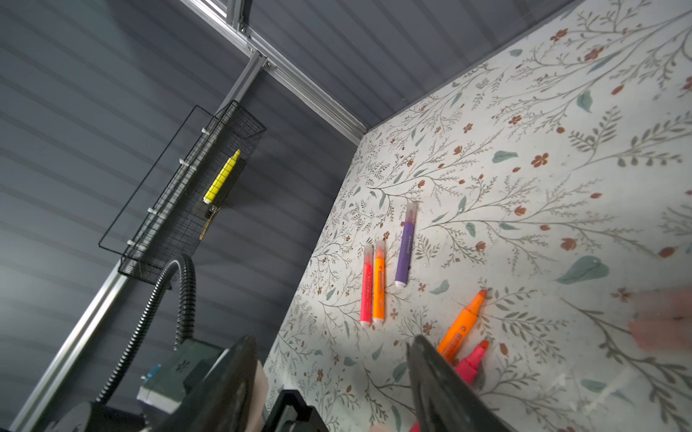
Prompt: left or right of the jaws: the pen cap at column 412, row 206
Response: Right.

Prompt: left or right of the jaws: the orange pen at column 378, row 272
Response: Right.

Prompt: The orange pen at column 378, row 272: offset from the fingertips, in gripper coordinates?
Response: 6.6 centimeters right; 16.5 centimeters down; 24.5 centimeters forward.

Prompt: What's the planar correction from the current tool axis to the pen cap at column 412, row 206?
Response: 12.4 centimeters right; 8.2 centimeters down.

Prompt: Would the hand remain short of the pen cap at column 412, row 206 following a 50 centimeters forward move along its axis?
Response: No.

